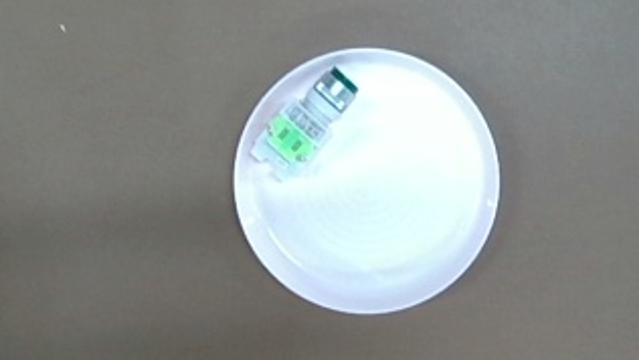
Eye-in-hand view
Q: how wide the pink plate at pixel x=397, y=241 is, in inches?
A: About 7.3 in across.
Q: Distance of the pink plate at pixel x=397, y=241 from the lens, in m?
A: The camera is 0.566 m from the pink plate at pixel x=397, y=241.
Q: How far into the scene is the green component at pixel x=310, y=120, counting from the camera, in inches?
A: Roughly 20.7 in from the viewpoint.
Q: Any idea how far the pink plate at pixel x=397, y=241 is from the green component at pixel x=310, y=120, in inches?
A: Approximately 4.3 in.
